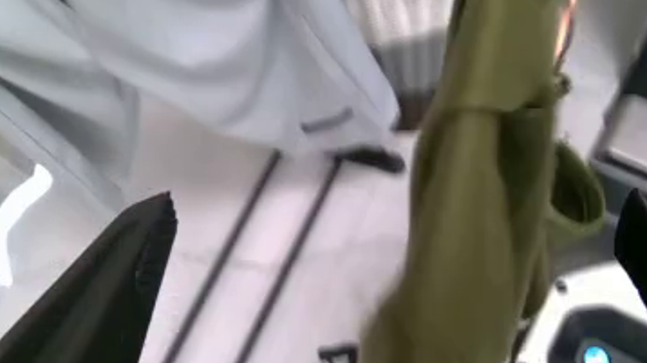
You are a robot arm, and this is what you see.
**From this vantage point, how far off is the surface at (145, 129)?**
142 centimetres

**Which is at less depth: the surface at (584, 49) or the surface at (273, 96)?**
the surface at (273, 96)

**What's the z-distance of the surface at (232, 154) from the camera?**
136 centimetres

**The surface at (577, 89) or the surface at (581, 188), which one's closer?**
the surface at (581, 188)

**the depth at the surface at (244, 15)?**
75 centimetres

